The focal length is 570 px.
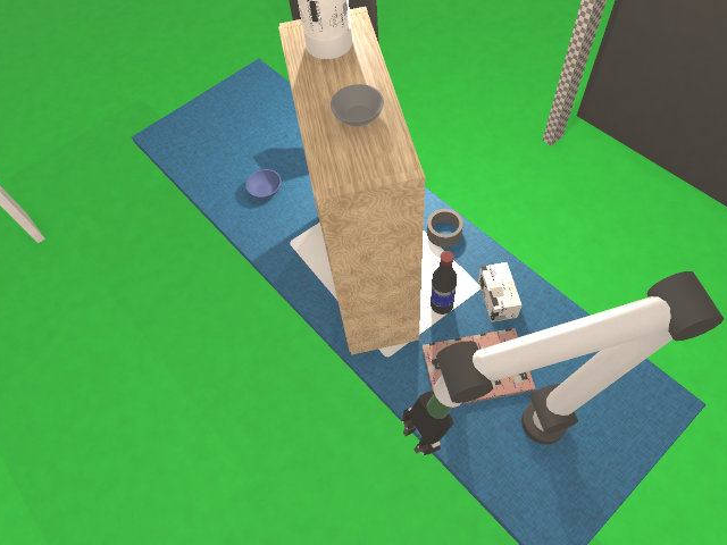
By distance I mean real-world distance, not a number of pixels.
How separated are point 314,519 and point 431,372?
0.938 metres

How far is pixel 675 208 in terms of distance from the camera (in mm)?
2554

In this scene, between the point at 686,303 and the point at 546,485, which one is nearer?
the point at 686,303

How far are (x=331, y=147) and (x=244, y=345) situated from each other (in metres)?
1.559

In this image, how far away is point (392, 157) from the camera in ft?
3.043

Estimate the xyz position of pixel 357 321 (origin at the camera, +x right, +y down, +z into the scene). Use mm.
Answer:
(-14, 110, 1281)

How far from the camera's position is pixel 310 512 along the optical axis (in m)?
2.009

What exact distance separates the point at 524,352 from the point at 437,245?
2.269ft

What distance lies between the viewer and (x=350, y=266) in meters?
1.078

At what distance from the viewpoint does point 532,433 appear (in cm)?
127.1

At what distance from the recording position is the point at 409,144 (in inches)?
36.96

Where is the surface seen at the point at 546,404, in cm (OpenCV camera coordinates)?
(38.0, 27.4, 119.0)

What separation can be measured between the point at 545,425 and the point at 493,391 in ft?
0.583

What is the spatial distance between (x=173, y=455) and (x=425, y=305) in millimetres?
1248

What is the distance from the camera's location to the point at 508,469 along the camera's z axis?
49.89 inches

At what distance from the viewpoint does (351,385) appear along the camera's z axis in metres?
2.237

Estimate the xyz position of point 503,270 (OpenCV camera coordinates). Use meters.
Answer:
(0.353, -0.005, 1.443)

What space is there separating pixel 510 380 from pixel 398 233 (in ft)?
1.799

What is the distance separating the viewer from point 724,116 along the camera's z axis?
7.499 ft
